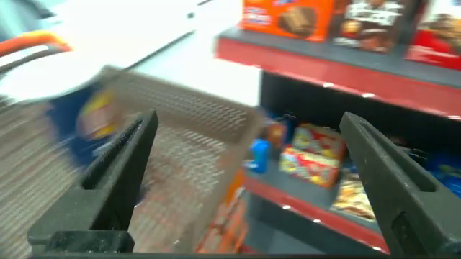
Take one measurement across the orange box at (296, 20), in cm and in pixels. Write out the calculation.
Actual size ~ 15.7 cm
Opposite edges: (242, 20), (329, 20)
Size in pixels = 329 - 242 = 87 px
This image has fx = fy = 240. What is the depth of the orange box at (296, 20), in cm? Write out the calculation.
Distance from the camera = focal length * actual size / size in pixels = 240 * 15.7 / 87 = 43.3 cm
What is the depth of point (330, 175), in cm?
63.0
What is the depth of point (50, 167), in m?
0.392
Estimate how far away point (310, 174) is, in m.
0.668
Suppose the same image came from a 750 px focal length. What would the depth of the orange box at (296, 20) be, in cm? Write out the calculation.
Distance from the camera = focal length * actual size / size in pixels = 750 * 15.7 / 87 = 135.3 cm
